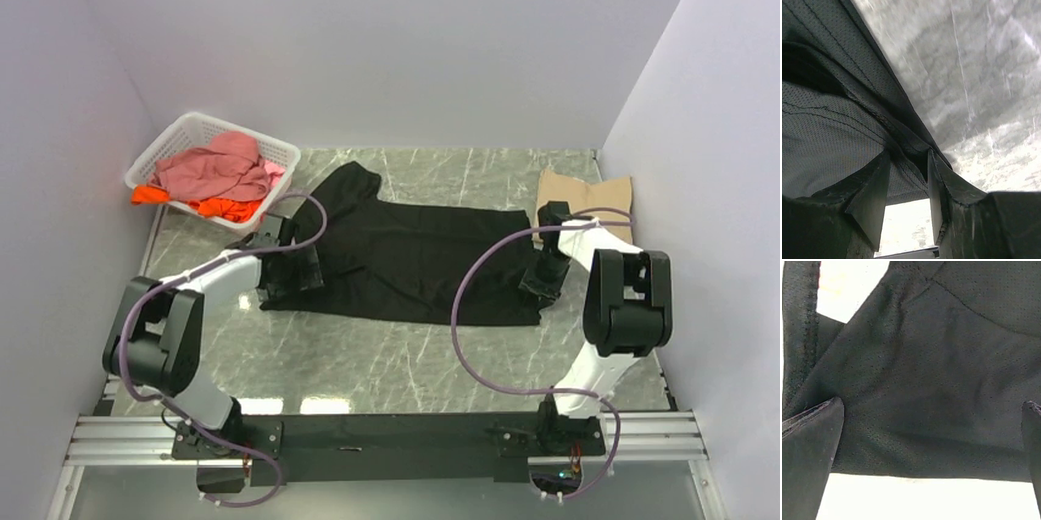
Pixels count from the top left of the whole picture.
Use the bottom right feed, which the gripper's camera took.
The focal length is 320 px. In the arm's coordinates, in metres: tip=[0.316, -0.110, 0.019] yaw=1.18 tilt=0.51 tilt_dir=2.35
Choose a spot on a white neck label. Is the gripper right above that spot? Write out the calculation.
White neck label: at (851, 279)
Going straight down, the gripper lands at: (925, 394)
Offset right in the image ≈ -0.031 m
Offset up in the image ≈ 0.057 m
Image right, in the arm's axes = (cos(yaw), sin(yaw)) = (cos(1.18), sin(1.18)) = (0.381, 0.925)
Image up, in the arm's axes = (-sin(yaw), cos(yaw)) = (-0.925, 0.381)
Move = offset right × image right + offset up × image up = -0.031 × (0.381, 0.925) + 0.057 × (-0.925, 0.381) = (-0.065, -0.007) m
Target = tip + move = (0.316, -0.110) + (-0.065, -0.007) = (0.251, -0.117) m
Length of the move = √((-0.065)² + (-0.007)²) = 0.065 m
Lined up (within 0.02 m)? 0.065 ≥ 0.02, so no
